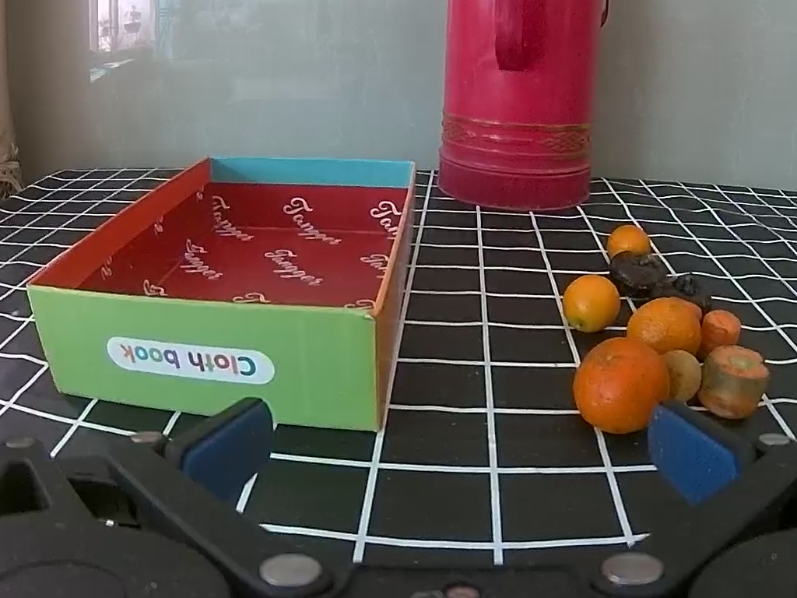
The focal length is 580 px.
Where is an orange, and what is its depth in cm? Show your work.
Location: (623, 376)
Endpoints: (591, 424), (648, 346)
Apparent size = √((648 - 591)² + (424 - 346)²) = 97 px
Physical size ≈ 4.1 cm
Depth = focal length · physical size / apparent size = 580 · 4.1 / 97 = 24.5 cm
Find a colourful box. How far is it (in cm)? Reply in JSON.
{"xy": [251, 277], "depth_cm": 36.2}
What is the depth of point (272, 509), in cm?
19.3
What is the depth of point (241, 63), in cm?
61.8
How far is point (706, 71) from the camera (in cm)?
62.2
